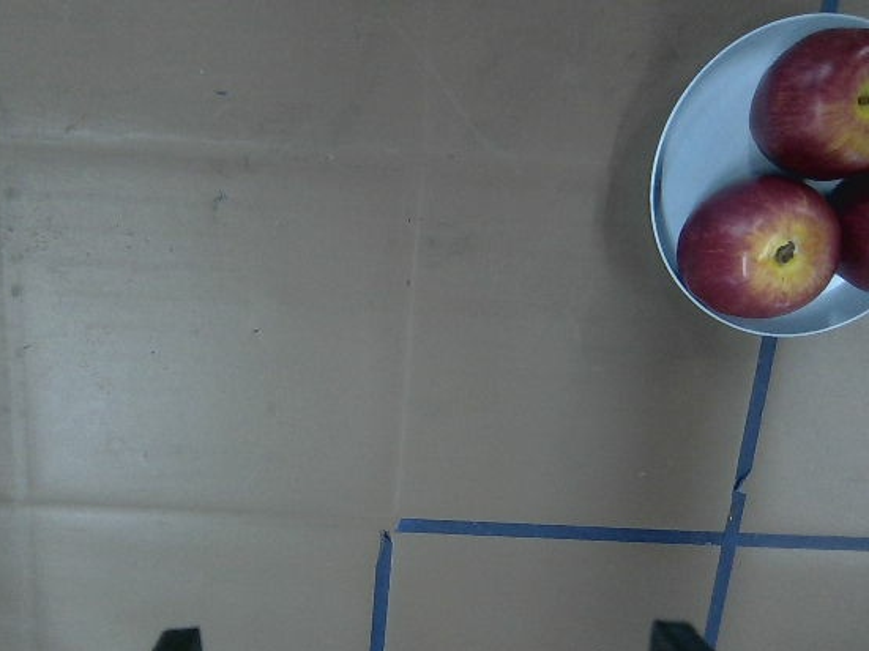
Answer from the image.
Input: Suppose the robot wants the dark apple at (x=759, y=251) to leave its view as fast as possible. Should it rotate the camera right or left?
Options: right | left
Output: left
Input: Gripper shoves the dark apple sideways, camera view: which way does it go, right or left?
Options: left | right
Output: right
Input: If I pad the canvas so the plate at (x=708, y=150) ends up centred, which side needs the extra padding, left or right?
Options: right | left
Output: right
